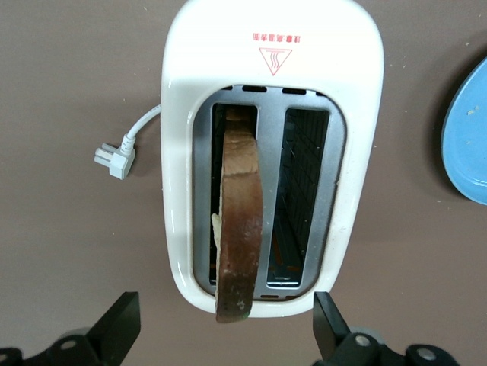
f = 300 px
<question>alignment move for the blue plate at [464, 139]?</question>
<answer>Right by 0.255 m / up by 0.100 m</answer>
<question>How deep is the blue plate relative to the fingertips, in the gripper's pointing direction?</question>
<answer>About 0.173 m</answer>
